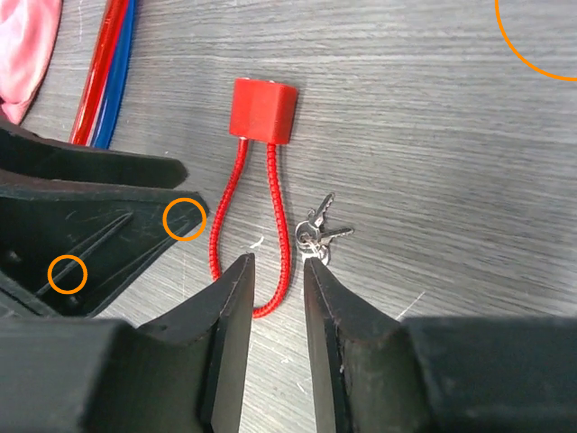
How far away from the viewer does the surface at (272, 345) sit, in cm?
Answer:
21.7cm
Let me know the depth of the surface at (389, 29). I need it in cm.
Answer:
16.3cm
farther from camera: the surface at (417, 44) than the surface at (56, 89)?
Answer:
Nope
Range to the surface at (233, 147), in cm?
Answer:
22.1cm
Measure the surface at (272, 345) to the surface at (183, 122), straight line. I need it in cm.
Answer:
16.0cm
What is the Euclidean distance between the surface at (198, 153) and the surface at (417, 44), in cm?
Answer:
14.6cm
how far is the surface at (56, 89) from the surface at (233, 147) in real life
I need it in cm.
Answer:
23.6cm
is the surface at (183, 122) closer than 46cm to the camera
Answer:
Yep
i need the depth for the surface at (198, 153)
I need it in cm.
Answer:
23.8cm
